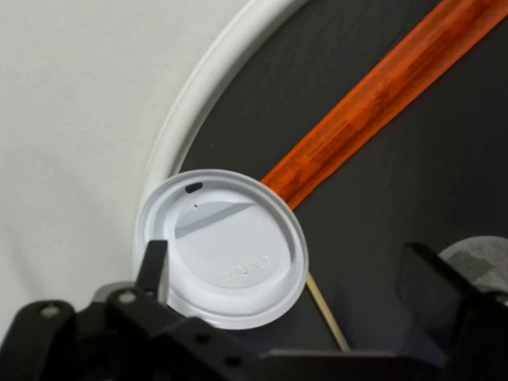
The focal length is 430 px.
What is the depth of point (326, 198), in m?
0.236
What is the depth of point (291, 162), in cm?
22.9
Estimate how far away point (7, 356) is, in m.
0.092
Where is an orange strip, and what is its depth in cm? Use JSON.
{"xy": [365, 107], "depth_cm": 21.5}
